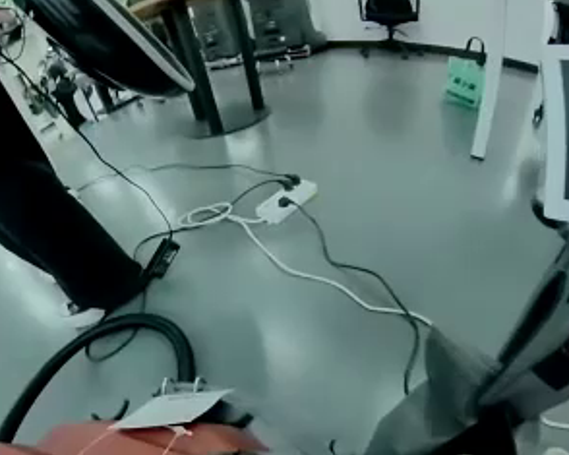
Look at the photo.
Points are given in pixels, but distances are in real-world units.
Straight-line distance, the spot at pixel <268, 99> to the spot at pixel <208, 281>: 1.8 metres.
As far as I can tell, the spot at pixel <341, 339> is 0.6 metres from the camera.
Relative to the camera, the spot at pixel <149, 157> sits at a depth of 1.7 metres.
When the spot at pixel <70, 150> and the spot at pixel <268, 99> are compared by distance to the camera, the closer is the spot at pixel <268, 99>.
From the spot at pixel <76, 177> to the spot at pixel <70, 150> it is 1.1 metres.
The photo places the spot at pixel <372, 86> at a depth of 2.1 metres.
